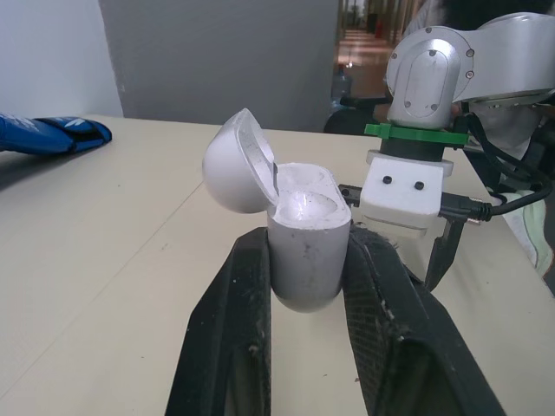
Assess if the case at 303,229 is at a larger distance from the camera than the spot at 506,63.
no
Assess if the spot at 87,158 is at a larger distance from the camera than the spot at 507,158.
yes
Assess if the spot at 424,229 is at a larger distance from the camera than the spot at 406,118.
no
